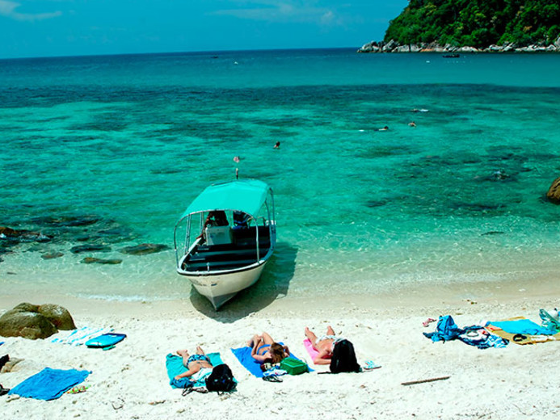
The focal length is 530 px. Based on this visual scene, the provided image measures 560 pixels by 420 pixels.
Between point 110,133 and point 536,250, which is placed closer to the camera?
point 536,250

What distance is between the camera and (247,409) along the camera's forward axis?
9499 millimetres

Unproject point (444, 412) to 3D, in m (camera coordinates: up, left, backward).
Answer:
(-3.46, -2.81, -9.11)

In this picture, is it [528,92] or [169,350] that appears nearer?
[169,350]

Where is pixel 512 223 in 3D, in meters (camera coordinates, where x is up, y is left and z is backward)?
(-0.51, -8.83, -20.24)

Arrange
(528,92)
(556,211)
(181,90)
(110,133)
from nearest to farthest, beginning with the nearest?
(556,211) → (110,133) → (528,92) → (181,90)

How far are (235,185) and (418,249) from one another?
21.6 ft

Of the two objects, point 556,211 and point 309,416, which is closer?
point 309,416

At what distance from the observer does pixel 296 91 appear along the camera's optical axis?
70488 mm

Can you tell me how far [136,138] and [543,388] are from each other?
1366 inches

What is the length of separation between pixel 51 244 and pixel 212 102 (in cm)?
4399

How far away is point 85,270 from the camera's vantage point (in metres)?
17.1

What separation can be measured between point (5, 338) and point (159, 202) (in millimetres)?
12106

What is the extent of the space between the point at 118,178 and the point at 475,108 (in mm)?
35366

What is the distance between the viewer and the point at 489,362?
1108 centimetres

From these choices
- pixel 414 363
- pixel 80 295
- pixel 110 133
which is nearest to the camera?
pixel 414 363

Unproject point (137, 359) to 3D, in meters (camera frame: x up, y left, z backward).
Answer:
(-3.30, 3.13, -11.60)

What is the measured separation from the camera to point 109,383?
10597 millimetres

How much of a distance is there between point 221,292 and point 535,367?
7.43 metres

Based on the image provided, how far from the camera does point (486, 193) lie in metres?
24.0

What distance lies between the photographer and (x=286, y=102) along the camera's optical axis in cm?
5912

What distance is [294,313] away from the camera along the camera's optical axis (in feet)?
46.3

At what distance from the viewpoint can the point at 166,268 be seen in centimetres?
1694
